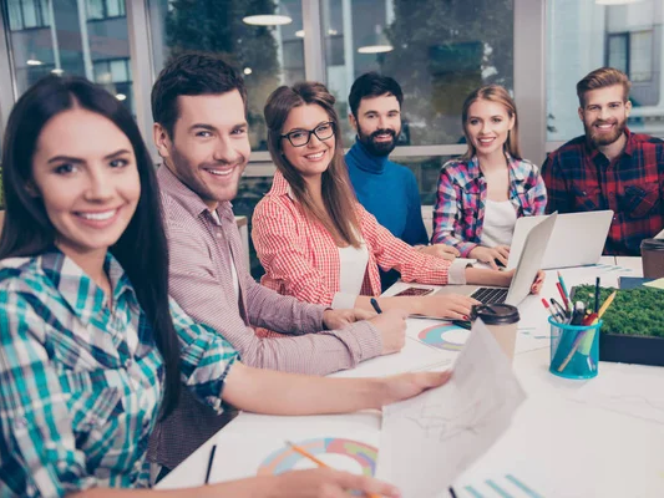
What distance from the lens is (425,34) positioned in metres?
3.50

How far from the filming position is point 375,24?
3593 mm

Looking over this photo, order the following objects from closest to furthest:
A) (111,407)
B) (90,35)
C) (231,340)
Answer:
(111,407)
(231,340)
(90,35)

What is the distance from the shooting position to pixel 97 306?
86cm

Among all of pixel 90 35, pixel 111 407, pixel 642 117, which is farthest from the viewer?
pixel 90 35

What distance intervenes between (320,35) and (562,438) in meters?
3.25

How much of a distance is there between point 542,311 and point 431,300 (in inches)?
11.4

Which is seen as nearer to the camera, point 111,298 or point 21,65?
point 111,298

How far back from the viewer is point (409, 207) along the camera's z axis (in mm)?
2784

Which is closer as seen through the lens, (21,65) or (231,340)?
(231,340)

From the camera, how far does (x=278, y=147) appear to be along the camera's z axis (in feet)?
6.51

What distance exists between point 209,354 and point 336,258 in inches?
35.9

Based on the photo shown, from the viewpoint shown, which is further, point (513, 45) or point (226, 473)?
point (513, 45)

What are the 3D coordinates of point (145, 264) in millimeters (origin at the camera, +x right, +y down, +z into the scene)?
(-308, 26, 999)

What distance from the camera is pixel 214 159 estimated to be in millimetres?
1360

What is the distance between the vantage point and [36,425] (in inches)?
28.0

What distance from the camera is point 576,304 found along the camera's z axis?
1160 mm

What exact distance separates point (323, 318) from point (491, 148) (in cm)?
138

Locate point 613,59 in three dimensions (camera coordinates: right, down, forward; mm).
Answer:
(1462, -987, 3194)

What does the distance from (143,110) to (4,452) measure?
3733 millimetres

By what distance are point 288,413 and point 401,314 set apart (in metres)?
0.42

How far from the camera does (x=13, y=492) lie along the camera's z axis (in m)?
0.71

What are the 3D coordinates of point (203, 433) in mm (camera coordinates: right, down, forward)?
(-262, 378, 1242)
